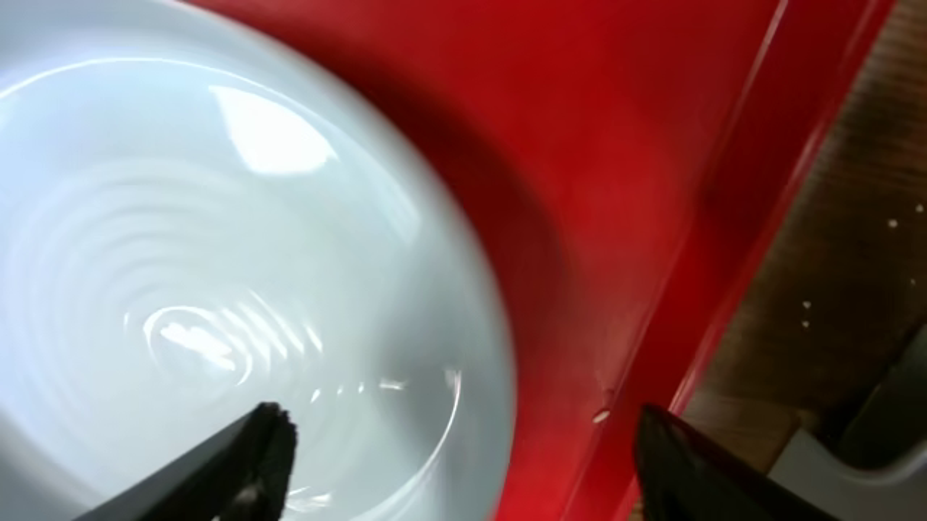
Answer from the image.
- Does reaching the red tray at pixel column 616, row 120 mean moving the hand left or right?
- It's right for the red tray at pixel column 616, row 120.
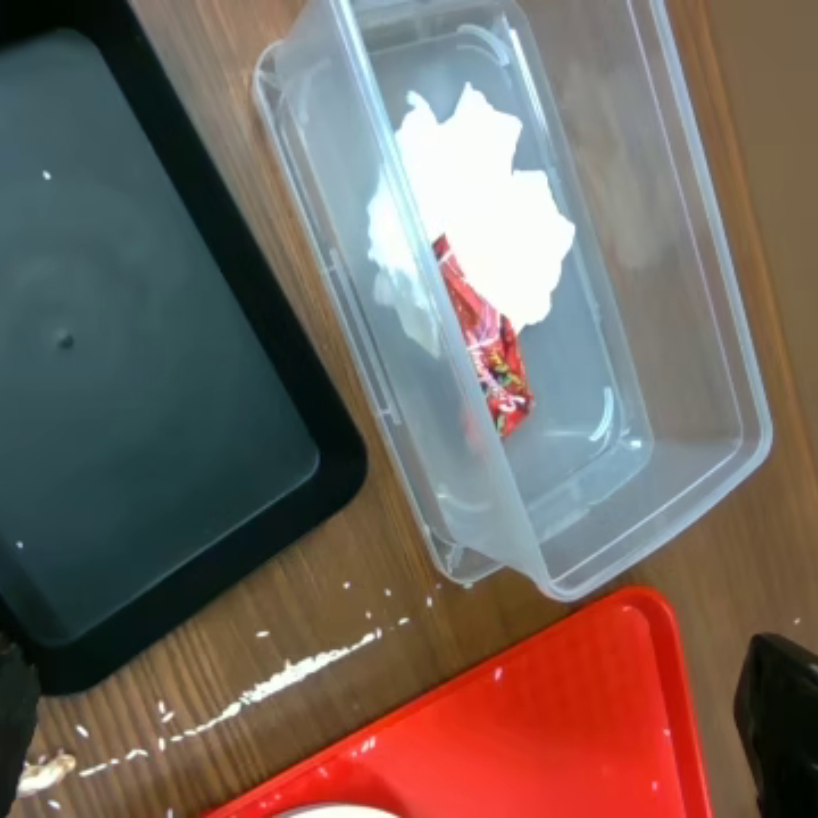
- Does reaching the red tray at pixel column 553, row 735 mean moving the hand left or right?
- It's right for the red tray at pixel column 553, row 735.
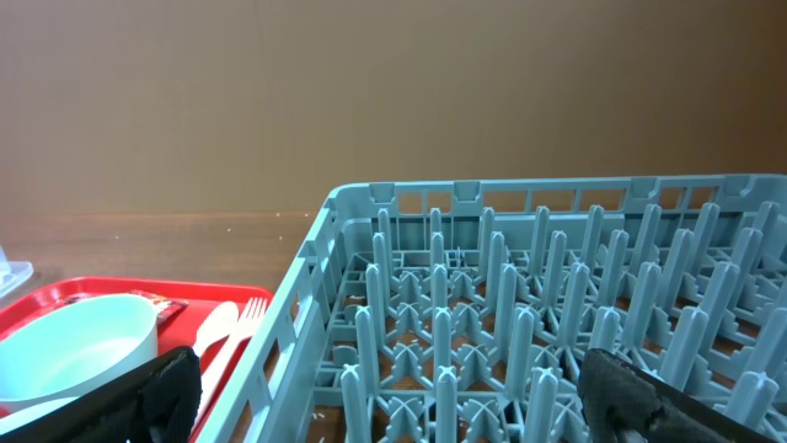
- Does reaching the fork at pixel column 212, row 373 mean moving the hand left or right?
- It's left for the fork at pixel column 212, row 373.
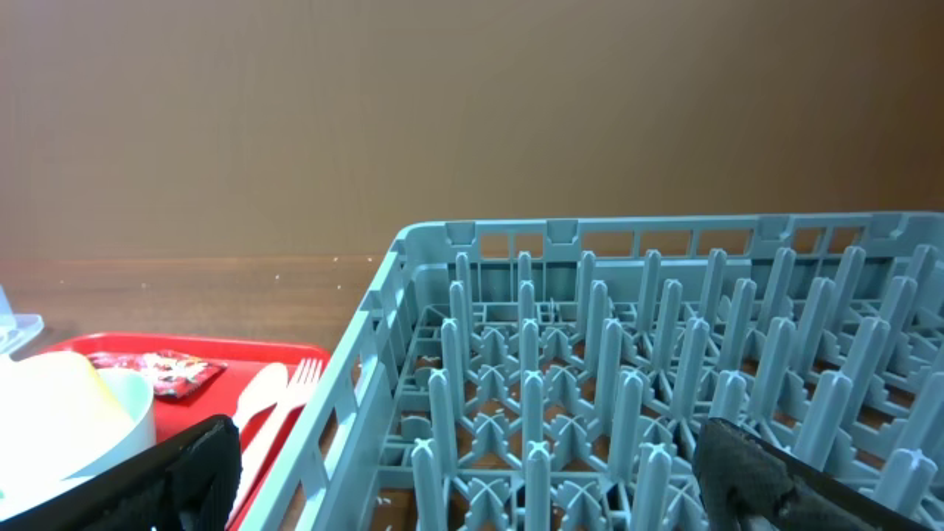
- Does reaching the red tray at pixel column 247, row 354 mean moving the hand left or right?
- It's left for the red tray at pixel column 247, row 354.
